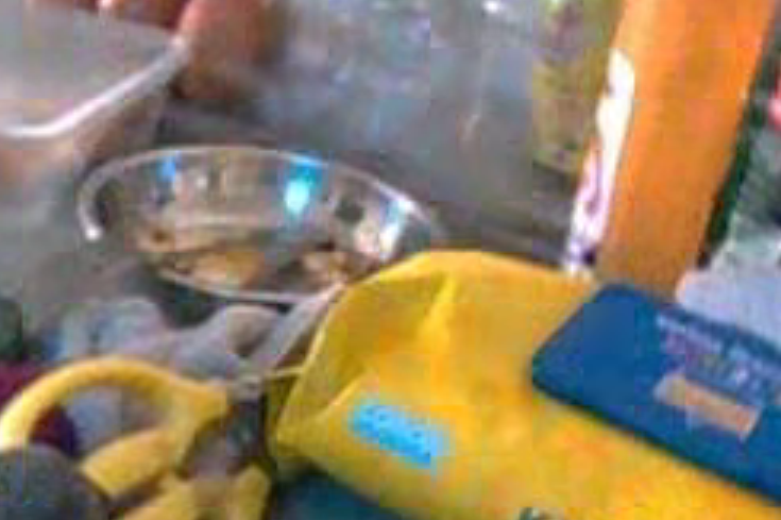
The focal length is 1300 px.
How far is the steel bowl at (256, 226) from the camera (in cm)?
50.3
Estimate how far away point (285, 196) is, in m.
0.535
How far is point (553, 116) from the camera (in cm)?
63.2
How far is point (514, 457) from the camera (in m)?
0.343
